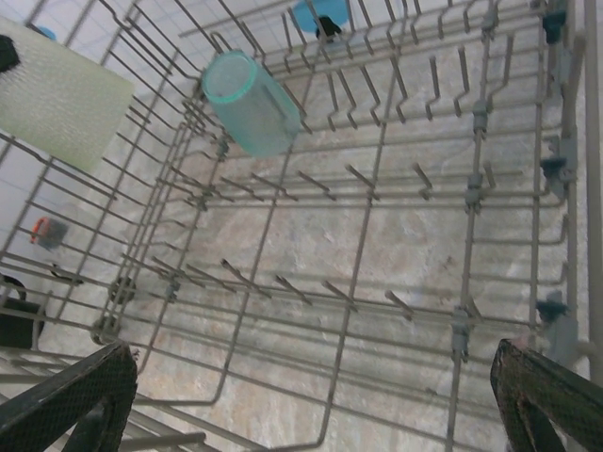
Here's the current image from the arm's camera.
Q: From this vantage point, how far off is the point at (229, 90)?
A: 13.2 in.
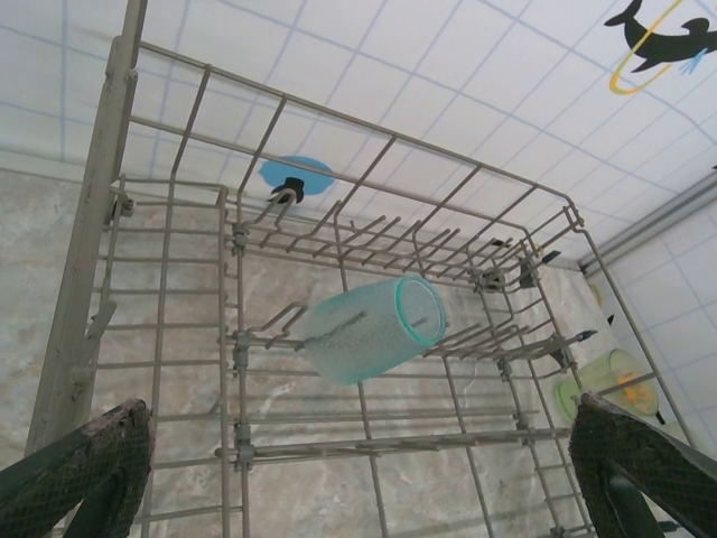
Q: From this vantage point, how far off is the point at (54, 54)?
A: 13.6 in.
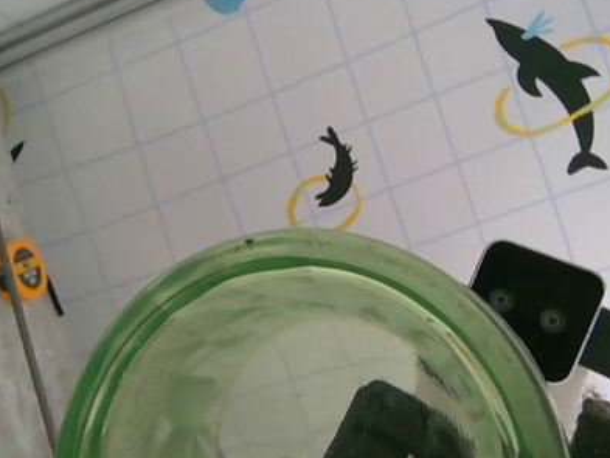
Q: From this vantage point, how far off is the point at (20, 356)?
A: 21.1 in.
